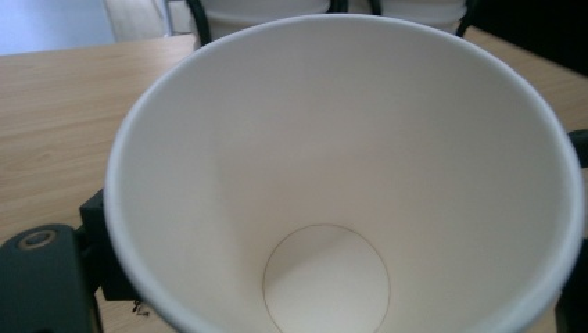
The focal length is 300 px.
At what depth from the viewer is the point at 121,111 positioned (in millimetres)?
282

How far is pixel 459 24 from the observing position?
20.6cm

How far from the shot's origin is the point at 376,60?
9.2cm

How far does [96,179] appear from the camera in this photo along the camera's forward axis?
0.729ft

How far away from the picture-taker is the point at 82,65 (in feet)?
1.104

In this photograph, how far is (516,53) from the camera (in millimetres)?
462

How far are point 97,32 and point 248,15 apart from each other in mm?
1694

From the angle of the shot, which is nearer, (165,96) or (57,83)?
(165,96)

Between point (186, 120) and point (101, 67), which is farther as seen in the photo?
point (101, 67)

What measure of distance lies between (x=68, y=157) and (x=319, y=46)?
0.236 m

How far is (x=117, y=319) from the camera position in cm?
15.8

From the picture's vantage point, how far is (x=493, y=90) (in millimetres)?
74

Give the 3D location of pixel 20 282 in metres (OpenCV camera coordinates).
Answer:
(-0.049, 0.021, 0.054)

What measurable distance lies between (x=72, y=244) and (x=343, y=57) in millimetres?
86

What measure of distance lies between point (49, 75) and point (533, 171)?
41.2cm

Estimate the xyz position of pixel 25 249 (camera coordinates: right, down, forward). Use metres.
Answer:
(-0.056, 0.017, 0.062)

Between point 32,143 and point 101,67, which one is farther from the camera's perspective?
point 101,67

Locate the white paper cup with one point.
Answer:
(346, 174)
